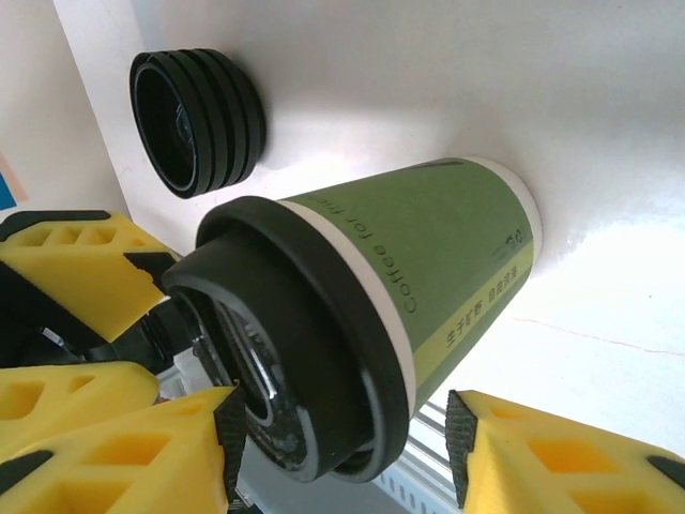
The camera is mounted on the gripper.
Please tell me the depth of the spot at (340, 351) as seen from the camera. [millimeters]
I'd estimate 92 millimeters.

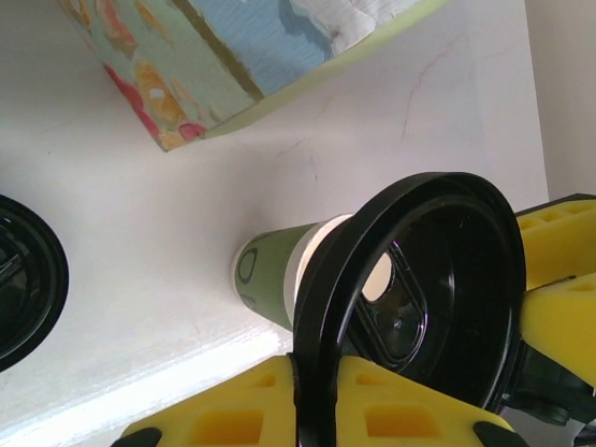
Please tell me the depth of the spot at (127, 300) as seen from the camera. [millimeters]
I'd estimate 286 millimeters.

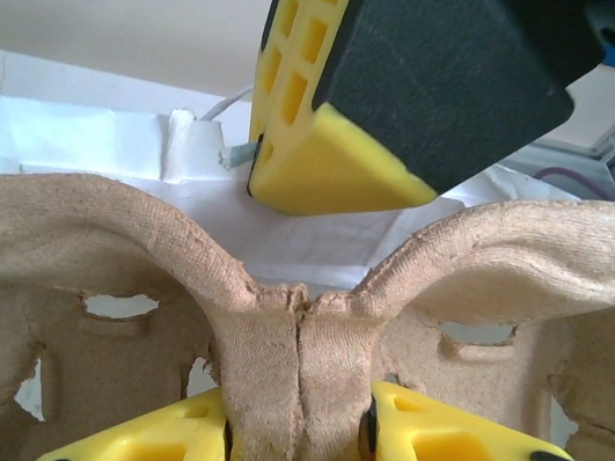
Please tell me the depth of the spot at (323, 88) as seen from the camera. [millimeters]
I'd estimate 82 millimeters.

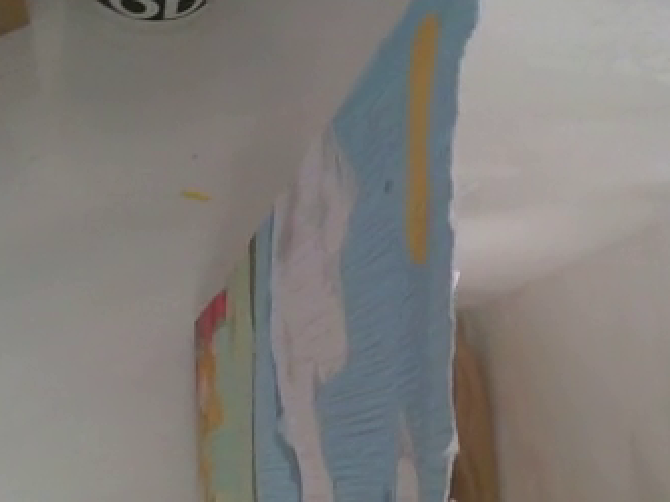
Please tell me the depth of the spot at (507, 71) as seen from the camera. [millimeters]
I'd estimate 143 millimeters.

